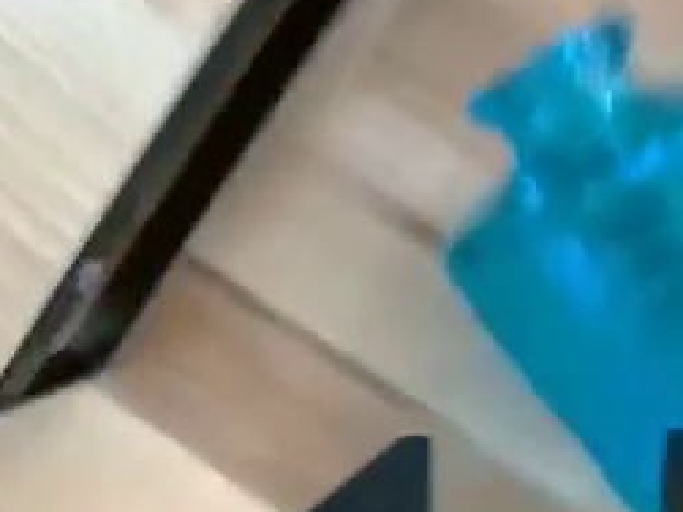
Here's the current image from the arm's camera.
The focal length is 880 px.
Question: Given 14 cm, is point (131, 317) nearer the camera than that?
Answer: no

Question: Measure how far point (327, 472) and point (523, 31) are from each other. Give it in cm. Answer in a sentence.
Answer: The real-world distance between point (327, 472) and point (523, 31) is approximately 11.5 cm.

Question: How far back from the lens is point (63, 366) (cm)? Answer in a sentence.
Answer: Relative to the camera, point (63, 366) sits at a depth of 21.0 cm.

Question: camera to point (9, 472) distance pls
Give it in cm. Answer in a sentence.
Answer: The range from the camera to point (9, 472) is 24.1 cm.

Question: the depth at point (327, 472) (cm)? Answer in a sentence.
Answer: The range from the camera to point (327, 472) is 21.9 cm.

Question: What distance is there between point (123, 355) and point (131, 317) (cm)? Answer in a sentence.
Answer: Point (123, 355) and point (131, 317) sit about 1.1 cm from each other.

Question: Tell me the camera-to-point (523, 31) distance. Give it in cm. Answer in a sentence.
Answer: From the lens, point (523, 31) is about 19.8 cm away.

